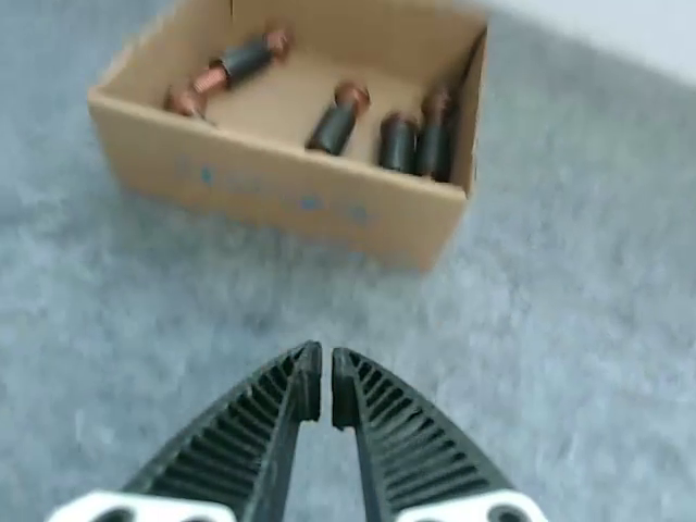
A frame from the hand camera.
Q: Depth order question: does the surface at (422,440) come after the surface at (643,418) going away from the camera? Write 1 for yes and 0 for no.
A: 0
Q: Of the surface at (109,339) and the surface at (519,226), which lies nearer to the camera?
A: the surface at (109,339)
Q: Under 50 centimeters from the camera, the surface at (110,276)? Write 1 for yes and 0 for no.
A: 1
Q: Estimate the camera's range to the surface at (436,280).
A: Estimated at 22.5 centimeters.
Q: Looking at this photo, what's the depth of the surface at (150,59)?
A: About 23.3 centimeters.
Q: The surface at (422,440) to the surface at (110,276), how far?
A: I get 15.9 centimeters.
